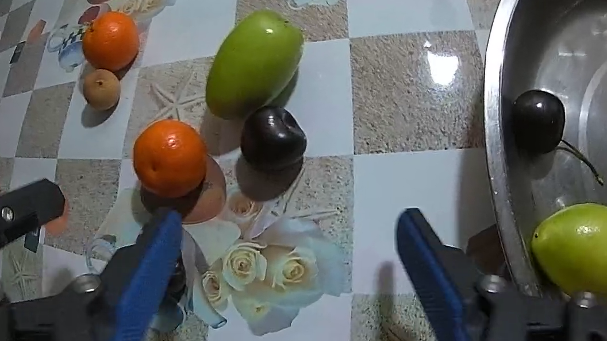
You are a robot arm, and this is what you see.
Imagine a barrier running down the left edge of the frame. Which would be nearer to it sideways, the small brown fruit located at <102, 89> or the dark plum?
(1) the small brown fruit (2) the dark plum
1
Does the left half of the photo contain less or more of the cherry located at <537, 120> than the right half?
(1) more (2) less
2
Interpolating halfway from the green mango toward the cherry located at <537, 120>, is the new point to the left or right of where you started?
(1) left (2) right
2
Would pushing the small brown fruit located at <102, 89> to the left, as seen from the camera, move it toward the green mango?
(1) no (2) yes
1
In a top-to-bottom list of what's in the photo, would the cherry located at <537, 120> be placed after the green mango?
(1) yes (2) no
1
